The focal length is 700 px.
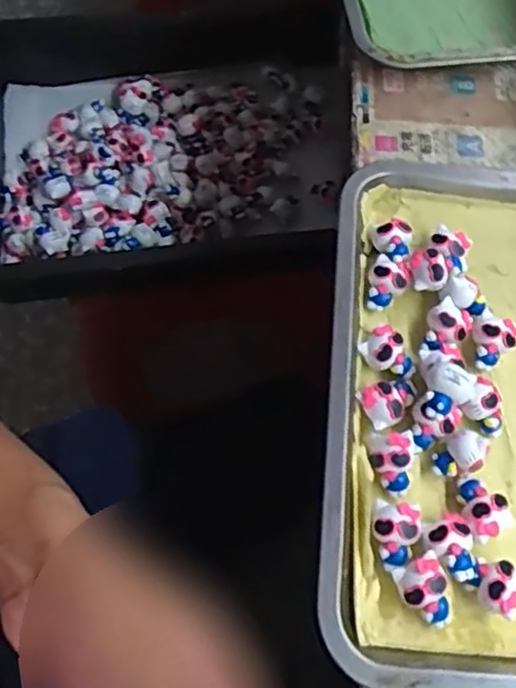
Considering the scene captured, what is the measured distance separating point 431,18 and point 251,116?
0.896 ft

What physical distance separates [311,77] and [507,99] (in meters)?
0.34

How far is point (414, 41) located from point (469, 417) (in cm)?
30.0

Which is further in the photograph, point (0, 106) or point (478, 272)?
point (0, 106)

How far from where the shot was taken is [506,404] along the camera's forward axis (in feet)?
1.36

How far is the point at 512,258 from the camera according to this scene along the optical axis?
452 mm

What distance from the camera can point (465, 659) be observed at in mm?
366

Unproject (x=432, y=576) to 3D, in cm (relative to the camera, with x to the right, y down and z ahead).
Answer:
(8.8, 11.6, 36.4)

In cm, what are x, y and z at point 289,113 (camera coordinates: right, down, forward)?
(3.6, -26.1, 77.3)

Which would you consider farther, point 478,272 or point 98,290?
point 98,290

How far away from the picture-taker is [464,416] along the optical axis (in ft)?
1.32

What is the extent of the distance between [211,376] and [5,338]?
1.965ft

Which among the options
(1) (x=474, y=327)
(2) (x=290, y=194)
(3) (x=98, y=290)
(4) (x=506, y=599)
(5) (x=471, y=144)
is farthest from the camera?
(2) (x=290, y=194)

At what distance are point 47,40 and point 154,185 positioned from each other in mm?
220

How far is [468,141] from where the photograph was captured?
48.6cm

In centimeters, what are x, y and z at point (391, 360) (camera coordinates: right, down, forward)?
(7.7, 0.9, 40.7)

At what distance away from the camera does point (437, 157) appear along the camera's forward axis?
0.48 m

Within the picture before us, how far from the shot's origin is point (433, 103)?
498 millimetres

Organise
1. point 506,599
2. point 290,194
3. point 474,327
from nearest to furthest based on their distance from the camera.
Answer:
point 506,599 < point 474,327 < point 290,194

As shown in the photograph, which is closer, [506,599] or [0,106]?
[506,599]

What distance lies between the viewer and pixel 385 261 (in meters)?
0.43

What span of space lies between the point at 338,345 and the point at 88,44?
0.54m

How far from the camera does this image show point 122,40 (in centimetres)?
75.8
